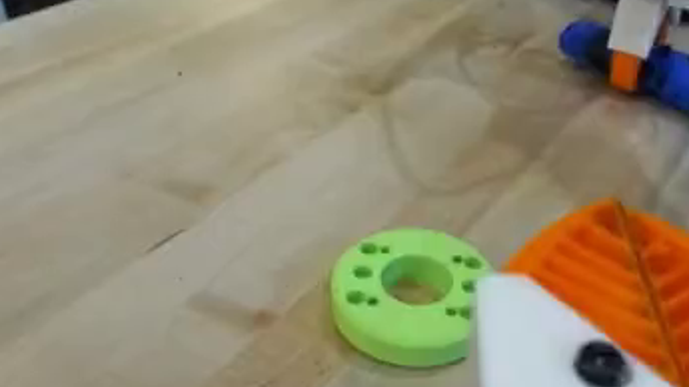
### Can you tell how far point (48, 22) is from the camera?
656 mm

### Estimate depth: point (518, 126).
547 mm

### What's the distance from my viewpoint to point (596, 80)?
614 mm

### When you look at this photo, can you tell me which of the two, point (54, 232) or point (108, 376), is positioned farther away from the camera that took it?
point (54, 232)

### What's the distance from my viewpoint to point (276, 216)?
453 mm

